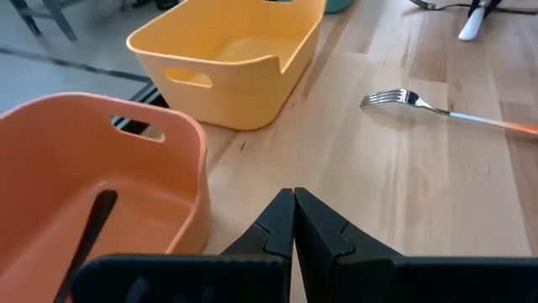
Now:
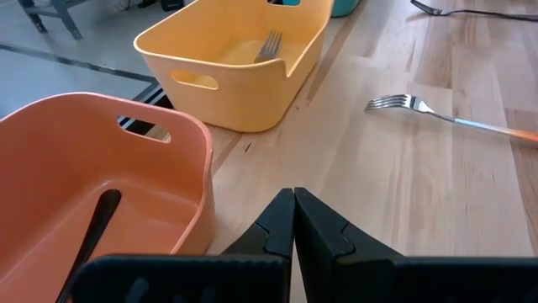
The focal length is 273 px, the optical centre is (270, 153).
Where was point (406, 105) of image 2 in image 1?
[401, 100]
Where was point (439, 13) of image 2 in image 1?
[433, 8]
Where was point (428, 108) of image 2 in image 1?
[423, 103]
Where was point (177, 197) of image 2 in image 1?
[173, 196]
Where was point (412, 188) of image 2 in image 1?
[408, 182]
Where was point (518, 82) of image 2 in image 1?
[512, 76]
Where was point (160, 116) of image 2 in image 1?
[154, 115]
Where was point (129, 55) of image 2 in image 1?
[124, 55]
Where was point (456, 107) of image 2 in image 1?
[451, 101]
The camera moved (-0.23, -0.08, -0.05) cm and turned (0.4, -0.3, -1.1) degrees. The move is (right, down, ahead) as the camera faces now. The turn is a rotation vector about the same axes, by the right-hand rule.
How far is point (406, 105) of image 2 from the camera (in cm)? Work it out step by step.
Same point in image 1: (401, 100)
Lens distortion: small
Corrected for the turn = (401, 100) rotated by (-0.4, 0.3, 1.1) degrees = (404, 104)
Disparity in x = 404 − 406 = -2 px, too small to triangulate
Estimated depth ≈ 25.9 cm
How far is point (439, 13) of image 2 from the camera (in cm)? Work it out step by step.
Same point in image 1: (433, 8)
Lens distortion: small
Corrected for the turn = (433, 8) rotated by (-0.4, 0.3, 1.1) degrees = (437, 13)
Disparity in x = 437 − 439 = -2 px, too small to triangulate
Estimated depth ≈ 42.1 cm
